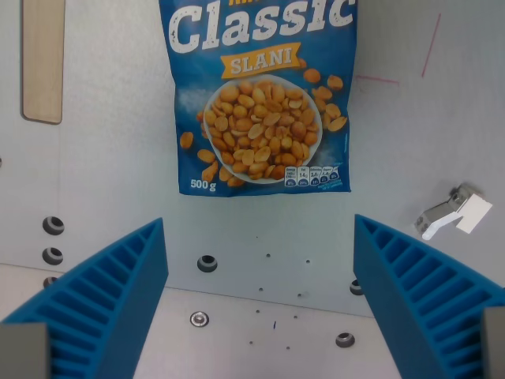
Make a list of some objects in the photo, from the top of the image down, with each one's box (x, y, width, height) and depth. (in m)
blue peanut bag: [159, 0, 198, 197]; 0.331 m
wooden board: [22, 0, 43, 123]; 0.350 m
silver metal clip: [415, 184, 77, 56]; 0.386 m

